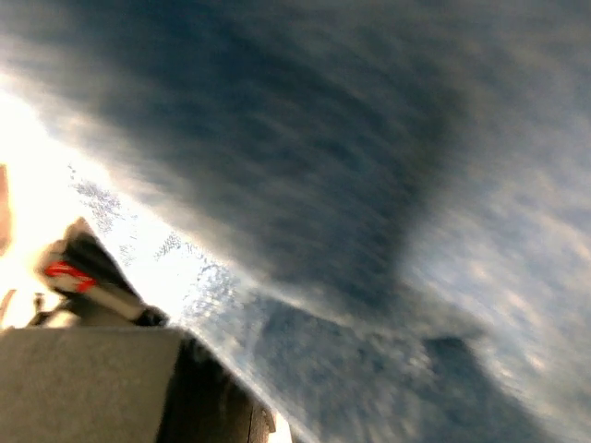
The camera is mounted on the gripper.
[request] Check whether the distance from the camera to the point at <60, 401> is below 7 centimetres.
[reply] yes
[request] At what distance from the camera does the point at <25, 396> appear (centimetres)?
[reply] about 3.0 centimetres
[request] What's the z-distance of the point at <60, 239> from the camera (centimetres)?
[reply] about 18.0 centimetres
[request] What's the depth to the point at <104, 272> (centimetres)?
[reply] about 17.8 centimetres
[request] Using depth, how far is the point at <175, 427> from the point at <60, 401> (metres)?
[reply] about 0.010 metres
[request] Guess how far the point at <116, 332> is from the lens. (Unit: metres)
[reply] about 0.033 metres
